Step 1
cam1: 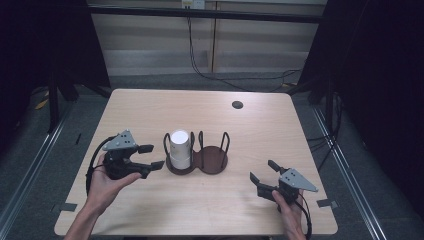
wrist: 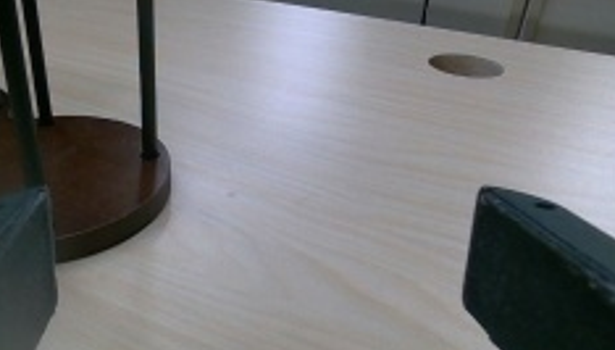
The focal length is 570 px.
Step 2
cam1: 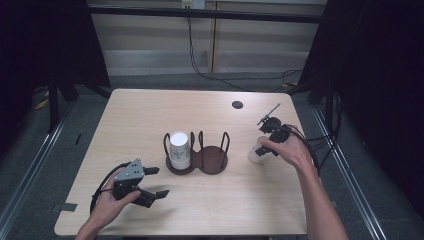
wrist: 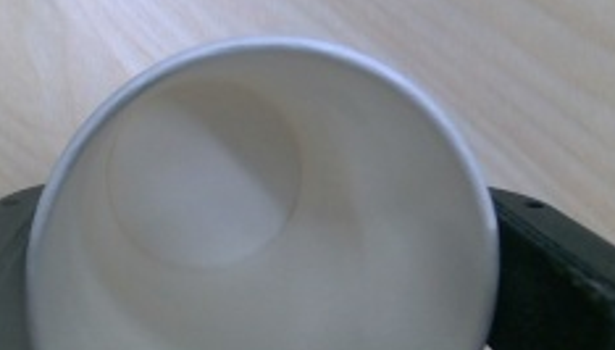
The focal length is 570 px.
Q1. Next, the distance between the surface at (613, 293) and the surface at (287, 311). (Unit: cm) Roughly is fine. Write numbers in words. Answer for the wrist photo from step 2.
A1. Six centimetres

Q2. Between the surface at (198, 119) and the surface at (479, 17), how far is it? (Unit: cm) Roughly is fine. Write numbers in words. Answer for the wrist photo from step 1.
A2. One hundred twenty-seven centimetres

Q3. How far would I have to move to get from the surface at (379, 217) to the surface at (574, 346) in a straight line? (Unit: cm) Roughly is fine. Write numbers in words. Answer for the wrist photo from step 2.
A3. Four centimetres

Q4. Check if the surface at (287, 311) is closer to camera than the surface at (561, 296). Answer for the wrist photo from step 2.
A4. No

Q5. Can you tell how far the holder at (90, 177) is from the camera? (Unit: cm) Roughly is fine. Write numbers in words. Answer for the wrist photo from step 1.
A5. Twenty-three centimetres

